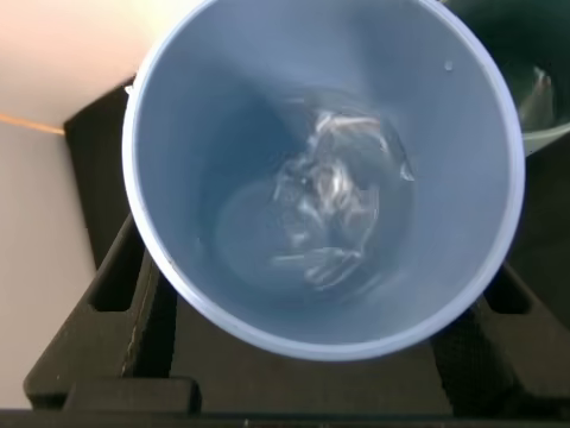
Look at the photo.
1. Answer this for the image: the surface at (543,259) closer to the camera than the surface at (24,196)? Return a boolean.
true
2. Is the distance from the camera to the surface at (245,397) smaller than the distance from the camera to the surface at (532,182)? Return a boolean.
false
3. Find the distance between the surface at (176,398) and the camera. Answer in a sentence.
The camera is separated from the surface at (176,398) by 6.2 centimetres.
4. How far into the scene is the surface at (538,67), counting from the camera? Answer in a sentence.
The depth at the surface at (538,67) is 21.8 centimetres.
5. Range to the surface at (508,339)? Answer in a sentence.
The distance from the camera to the surface at (508,339) is 7.7 centimetres.
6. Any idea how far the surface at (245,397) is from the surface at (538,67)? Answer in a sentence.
The surface at (538,67) lies at a distance from the surface at (245,397) of about 28.2 centimetres.
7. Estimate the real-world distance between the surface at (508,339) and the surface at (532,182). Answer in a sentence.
Going straight from the surface at (508,339) to the surface at (532,182) covers 18.6 centimetres.
